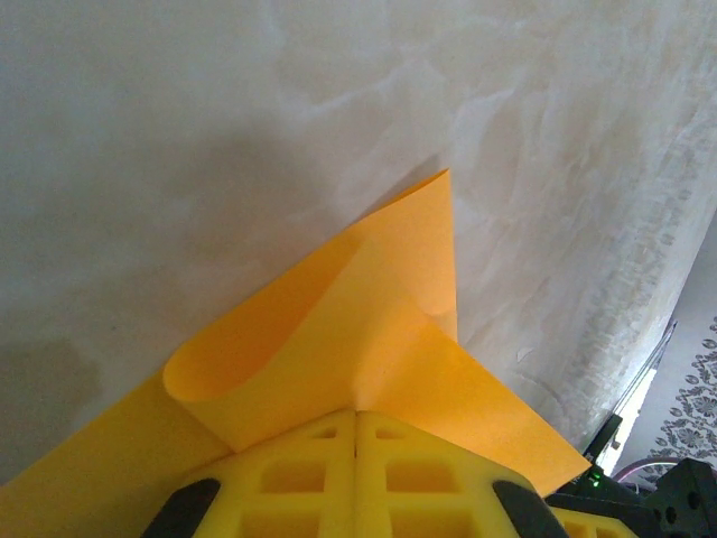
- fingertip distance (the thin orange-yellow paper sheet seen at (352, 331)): 2.8 cm
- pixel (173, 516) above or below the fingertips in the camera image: below
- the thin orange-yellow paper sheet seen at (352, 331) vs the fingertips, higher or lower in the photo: higher
